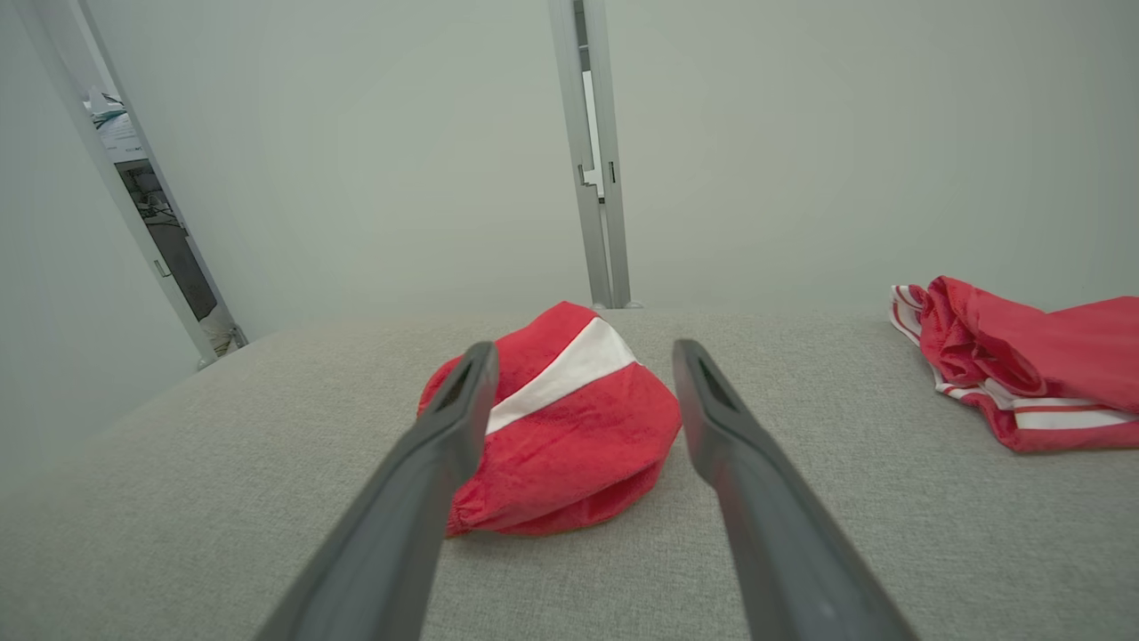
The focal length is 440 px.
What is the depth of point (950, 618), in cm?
18.6
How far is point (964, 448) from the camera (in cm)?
26.0
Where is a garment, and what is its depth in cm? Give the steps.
Location: (570, 426)
Endpoints: (547, 533), (605, 322)
Size in the image = sqrt((605 - 547)^2 + (533 - 322)^2) = 219 px
True size ≈ 12.6 cm
Distance = focal length * true size / size in the image = 440 * 12.6 / 219 = 25.3 cm
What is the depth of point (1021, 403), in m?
0.25
